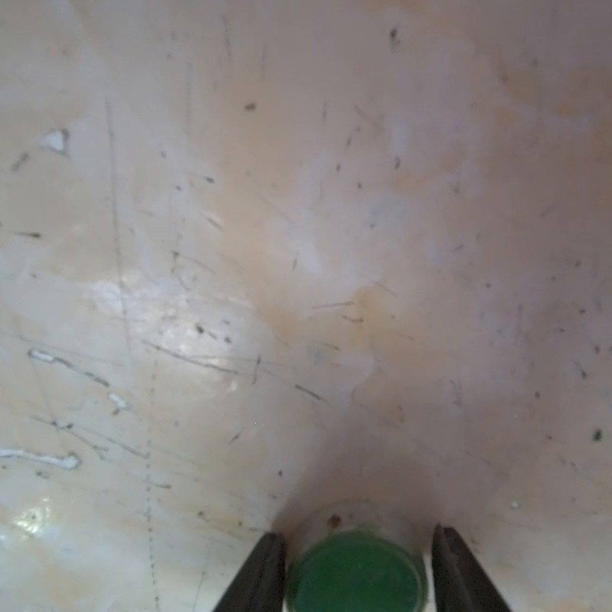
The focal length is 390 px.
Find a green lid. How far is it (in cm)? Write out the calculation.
Position in the image: (356, 593)
Endpoints: (287, 591), (425, 591)
Apparent size = 425 - 287 = 138 px
Physical size ≈ 3.1 cm
Distance from the camera = focal length · physical size / apparent size = 390 · 3.1 / 138 = 8.8 cm
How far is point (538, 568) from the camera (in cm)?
10.3
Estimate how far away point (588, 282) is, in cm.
8.3
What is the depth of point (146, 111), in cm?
7.1
